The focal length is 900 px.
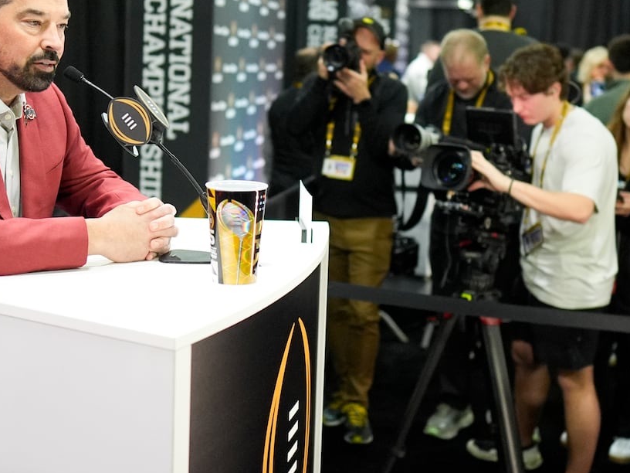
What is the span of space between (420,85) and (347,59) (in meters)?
5.17

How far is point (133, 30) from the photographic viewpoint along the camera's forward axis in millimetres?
4291

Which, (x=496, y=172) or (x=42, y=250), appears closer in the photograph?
(x=42, y=250)

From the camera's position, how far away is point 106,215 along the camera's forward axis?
4.70 ft

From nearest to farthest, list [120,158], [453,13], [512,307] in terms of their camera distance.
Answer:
[512,307] → [120,158] → [453,13]

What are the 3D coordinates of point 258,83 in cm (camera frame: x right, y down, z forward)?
(-35, -95, 560)

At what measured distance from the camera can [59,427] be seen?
1.18 m

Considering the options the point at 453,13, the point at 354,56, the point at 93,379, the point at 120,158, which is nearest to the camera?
the point at 93,379

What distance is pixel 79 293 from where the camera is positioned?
124 cm

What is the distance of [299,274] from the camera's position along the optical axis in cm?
141

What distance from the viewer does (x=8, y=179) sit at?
62.8 inches

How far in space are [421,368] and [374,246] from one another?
922 mm

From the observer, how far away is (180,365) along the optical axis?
110 cm

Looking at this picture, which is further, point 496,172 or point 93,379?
point 496,172

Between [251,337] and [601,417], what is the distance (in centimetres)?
237

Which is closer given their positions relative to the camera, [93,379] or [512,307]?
[93,379]

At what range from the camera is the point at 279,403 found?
55.8 inches

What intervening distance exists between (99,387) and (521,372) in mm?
1998

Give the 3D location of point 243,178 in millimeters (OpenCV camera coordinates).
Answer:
(-447, -368, 5677)

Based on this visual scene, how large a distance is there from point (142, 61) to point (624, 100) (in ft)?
7.51

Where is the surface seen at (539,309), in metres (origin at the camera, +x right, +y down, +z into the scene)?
(0.55, 0.18, 2.22)

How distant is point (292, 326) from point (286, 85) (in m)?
8.08

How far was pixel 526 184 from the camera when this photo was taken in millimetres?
2462
